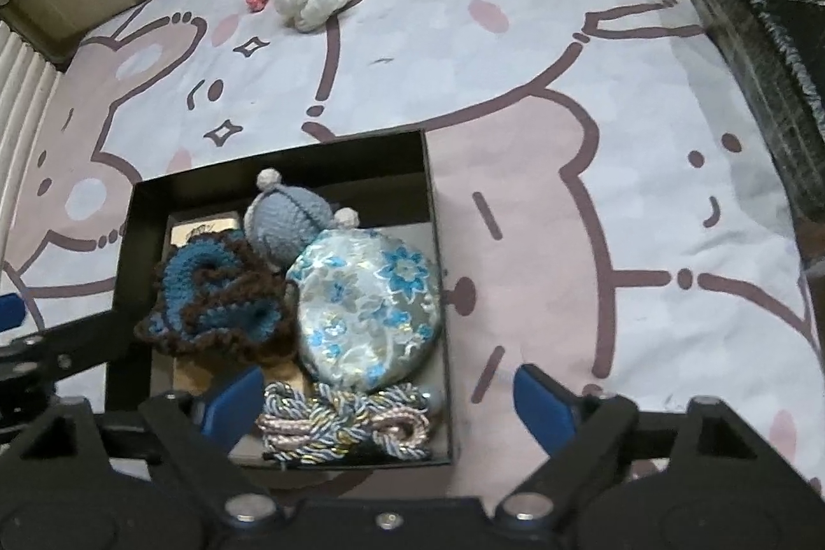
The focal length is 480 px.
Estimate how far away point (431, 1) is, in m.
0.379
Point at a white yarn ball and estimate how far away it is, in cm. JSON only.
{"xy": [268, 179], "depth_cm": 27.2}
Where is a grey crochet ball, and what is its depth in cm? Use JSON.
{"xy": [286, 219], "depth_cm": 26.6}
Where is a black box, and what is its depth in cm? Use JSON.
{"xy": [377, 176], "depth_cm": 29.4}
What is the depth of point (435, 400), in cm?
24.8
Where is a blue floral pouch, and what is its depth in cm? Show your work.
Position in the image: (370, 311)
Opposite edges: (355, 229), (381, 387)
Size in the image = √((381 - 355)² + (387 - 229)²) = 160 px
Physical size ≈ 8.9 cm
Distance from the camera = focal length · physical size / size in the image = 480 · 8.9 / 160 = 26.7 cm
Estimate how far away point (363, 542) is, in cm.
5.0
